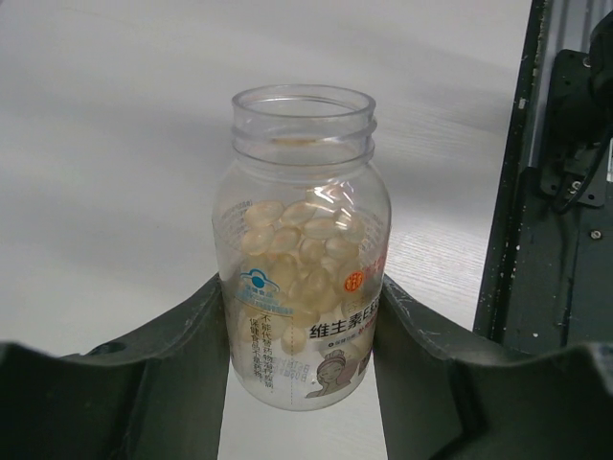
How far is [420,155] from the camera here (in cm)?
43.5

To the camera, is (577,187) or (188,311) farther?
(577,187)

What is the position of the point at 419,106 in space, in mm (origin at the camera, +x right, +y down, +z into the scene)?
(133, -153, 453)

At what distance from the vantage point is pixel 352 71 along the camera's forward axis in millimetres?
469

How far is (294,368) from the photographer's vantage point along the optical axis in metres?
0.111

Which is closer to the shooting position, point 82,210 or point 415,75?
point 82,210

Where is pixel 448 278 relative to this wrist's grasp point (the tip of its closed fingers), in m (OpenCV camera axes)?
(0.149, 0.030, 0.245)

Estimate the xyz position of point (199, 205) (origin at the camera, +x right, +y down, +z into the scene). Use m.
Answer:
(-0.125, -0.031, 0.424)

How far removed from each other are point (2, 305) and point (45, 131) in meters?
0.211

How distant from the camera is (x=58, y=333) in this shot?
389 mm

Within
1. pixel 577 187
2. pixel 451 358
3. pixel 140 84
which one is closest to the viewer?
pixel 451 358

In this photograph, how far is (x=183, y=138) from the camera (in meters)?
0.449

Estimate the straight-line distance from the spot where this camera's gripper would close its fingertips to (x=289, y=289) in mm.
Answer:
47

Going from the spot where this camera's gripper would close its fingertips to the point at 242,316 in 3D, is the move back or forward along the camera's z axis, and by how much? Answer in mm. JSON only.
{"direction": "back", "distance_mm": 37}

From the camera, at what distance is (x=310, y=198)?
0.336 ft

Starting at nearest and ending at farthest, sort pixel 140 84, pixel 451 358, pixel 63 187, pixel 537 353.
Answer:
pixel 451 358
pixel 537 353
pixel 63 187
pixel 140 84

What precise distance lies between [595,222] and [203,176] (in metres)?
0.438

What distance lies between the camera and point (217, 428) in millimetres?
114

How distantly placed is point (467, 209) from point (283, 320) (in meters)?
0.364

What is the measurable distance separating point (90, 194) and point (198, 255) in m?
0.153

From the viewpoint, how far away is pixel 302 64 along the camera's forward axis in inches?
18.65

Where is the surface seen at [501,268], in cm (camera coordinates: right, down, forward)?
(20.5, 3.8, 39.8)

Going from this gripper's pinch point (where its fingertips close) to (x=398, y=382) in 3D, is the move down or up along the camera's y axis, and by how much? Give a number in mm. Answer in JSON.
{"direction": "down", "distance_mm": 19}

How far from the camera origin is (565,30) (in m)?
0.476

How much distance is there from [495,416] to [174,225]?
1.346 ft

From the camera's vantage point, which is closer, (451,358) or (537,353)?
(451,358)
